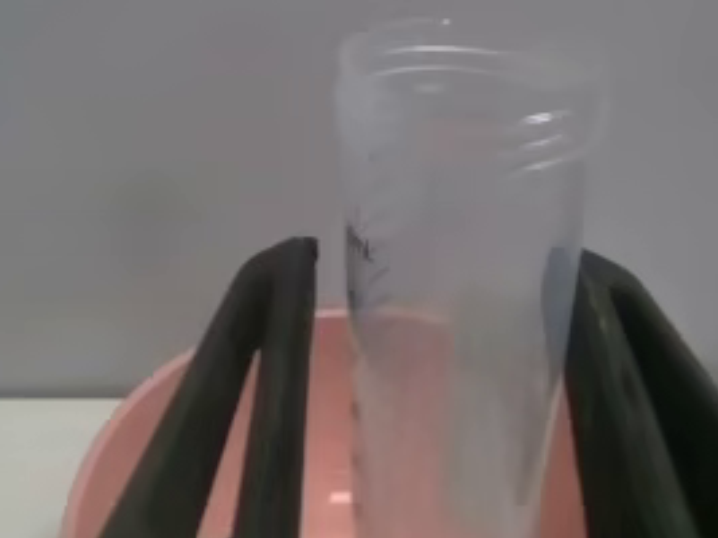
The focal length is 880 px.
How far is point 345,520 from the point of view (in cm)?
24.0

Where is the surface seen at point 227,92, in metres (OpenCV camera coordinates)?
(-0.036, -0.048, 0.245)

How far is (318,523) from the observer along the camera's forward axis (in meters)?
0.238

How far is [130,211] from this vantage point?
0.262 metres

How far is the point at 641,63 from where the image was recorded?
26.2cm

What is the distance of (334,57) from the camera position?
243 mm

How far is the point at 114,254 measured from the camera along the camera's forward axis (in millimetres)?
270

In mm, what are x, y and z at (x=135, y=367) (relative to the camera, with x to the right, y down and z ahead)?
(-76, 34, 298)

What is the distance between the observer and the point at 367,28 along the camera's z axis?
0.787ft

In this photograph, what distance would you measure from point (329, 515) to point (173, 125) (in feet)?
0.384

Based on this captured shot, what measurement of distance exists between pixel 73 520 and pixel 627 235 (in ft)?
0.678

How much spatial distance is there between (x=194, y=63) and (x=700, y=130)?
6.29 inches

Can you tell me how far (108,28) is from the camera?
8.98 inches

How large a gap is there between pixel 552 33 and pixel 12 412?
208mm

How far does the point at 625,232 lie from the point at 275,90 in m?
0.132

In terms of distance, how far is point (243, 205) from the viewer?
10.53 inches

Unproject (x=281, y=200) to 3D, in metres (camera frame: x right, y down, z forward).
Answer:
(-0.024, -0.021, 0.269)
